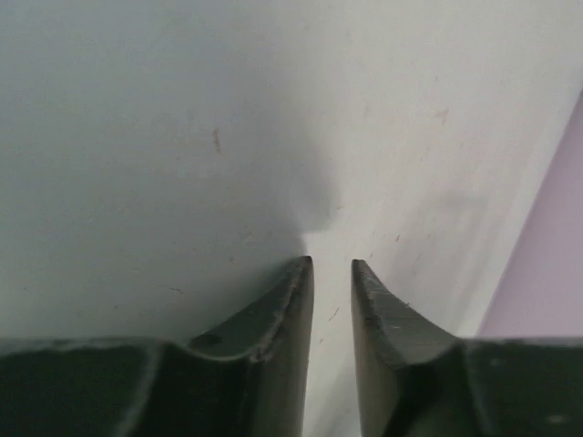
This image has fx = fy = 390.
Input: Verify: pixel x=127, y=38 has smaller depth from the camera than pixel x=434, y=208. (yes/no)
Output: yes
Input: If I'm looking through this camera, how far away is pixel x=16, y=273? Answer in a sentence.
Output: It's roughly 7.5 cm from the lens.
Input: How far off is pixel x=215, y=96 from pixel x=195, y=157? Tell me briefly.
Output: Around 1.5 cm, point to point.
